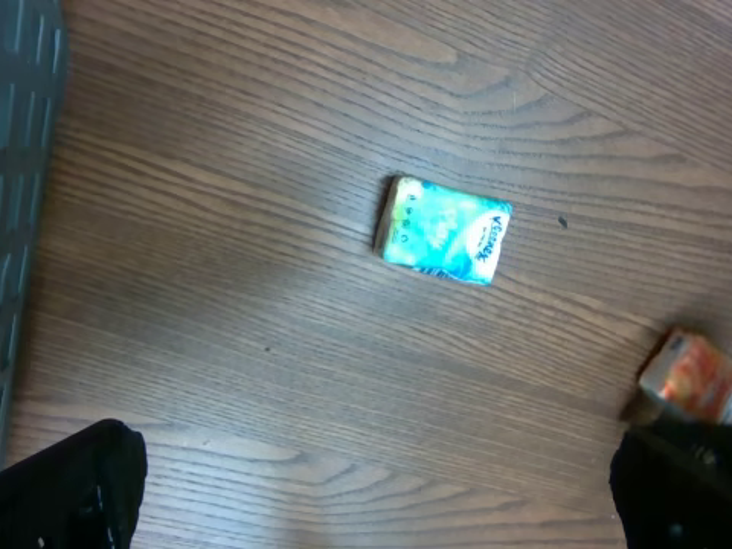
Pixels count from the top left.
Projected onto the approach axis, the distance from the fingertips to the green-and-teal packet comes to 21.0 centimetres.
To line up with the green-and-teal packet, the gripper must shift right.
